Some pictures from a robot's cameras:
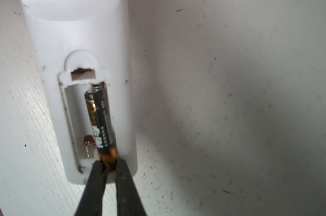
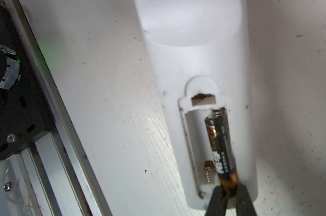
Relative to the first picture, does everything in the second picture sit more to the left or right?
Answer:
right
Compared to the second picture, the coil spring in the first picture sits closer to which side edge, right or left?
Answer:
left
